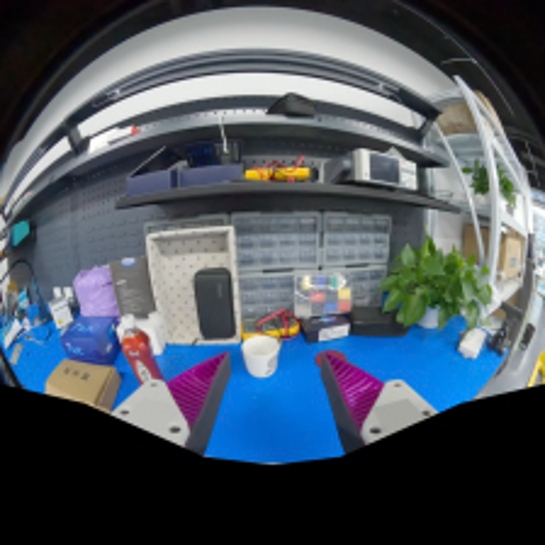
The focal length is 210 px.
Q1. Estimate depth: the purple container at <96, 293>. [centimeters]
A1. About 53.3 centimeters

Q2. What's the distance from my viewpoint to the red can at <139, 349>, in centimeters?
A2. About 31.7 centimeters

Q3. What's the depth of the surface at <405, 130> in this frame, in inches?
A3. About 27.4 inches

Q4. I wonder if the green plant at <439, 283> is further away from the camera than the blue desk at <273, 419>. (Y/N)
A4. Y

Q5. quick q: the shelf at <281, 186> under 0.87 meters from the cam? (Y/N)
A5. Y

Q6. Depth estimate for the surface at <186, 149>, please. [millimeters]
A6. About 557 millimeters

